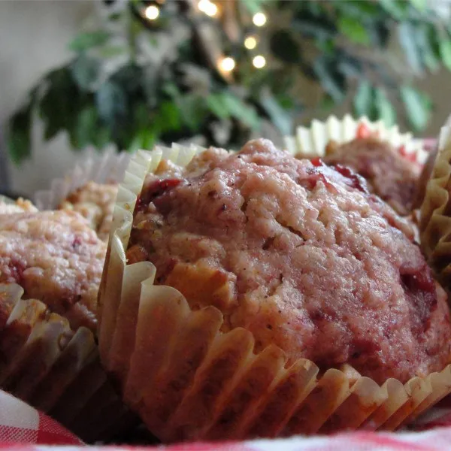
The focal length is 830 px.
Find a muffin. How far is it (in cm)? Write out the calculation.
Location: (367, 155)
Opposite edges: (298, 128), (419, 177)
Span in pixels = √((419 − 298)² + (177 − 128)²) = 131 px
Physical span ≈ 5.9 cm
Depth = focal length × physical span / span in pixels = 830 × 5.9 / 131 = 37.4 cm
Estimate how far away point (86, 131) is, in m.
0.60
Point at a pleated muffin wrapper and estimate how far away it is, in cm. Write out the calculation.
Location: (348, 132)
Opposite edges: (285, 137), (423, 143)
Span in pixels = √((423 − 285)² + (143 − 137)²) = 138 px
Physical span ≈ 7.7 cm
Depth = focal length × physical span / span in pixels = 830 × 7.7 / 138 = 46.3 cm
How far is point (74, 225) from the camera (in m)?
0.32
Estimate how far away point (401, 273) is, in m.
0.28
